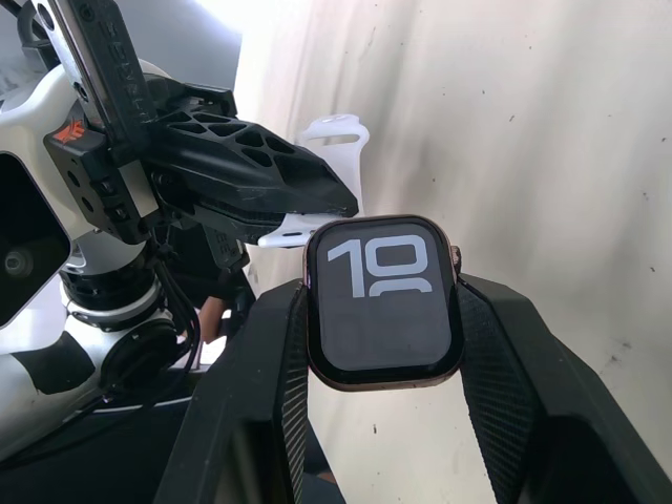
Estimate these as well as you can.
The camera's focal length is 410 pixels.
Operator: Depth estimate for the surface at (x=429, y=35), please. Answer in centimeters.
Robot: The camera sees the surface at (x=429, y=35) at a depth of 19.7 cm.
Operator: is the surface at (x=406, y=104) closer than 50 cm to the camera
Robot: Yep.
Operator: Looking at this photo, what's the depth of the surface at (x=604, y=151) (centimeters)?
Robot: Measured from the camera, the surface at (x=604, y=151) is 11.4 cm away.
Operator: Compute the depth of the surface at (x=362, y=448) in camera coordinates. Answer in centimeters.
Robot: The estimated depth of the surface at (x=362, y=448) from the camera is 21.7 cm.
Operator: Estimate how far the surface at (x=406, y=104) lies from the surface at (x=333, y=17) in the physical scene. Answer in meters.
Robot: The real-world distance between the surface at (x=333, y=17) and the surface at (x=406, y=104) is approximately 0.155 m.
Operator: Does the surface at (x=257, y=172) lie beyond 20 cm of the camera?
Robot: Nope.
